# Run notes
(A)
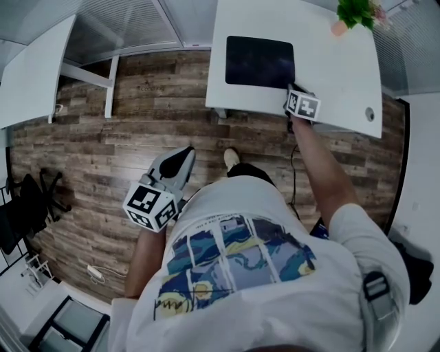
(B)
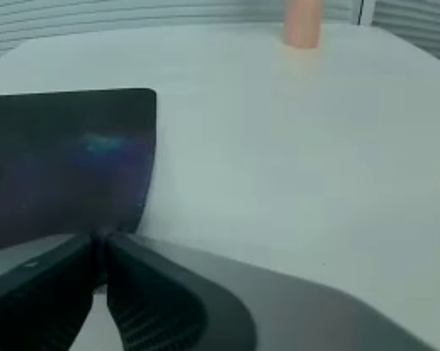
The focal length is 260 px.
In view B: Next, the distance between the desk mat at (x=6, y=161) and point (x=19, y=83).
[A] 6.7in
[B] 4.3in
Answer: [A] 6.7in
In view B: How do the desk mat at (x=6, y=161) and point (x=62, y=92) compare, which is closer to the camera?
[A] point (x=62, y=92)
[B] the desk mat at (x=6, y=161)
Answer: [B] the desk mat at (x=6, y=161)
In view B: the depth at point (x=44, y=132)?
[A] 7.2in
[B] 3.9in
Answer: [A] 7.2in
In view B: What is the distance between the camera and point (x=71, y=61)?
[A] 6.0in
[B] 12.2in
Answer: [B] 12.2in
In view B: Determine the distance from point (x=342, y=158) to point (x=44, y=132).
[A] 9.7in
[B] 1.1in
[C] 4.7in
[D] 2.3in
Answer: [A] 9.7in
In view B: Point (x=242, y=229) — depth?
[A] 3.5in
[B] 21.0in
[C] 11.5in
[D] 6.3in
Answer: [D] 6.3in
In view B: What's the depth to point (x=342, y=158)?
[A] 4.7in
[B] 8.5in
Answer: [B] 8.5in
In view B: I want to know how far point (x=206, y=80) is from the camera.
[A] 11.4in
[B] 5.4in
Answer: [A] 11.4in
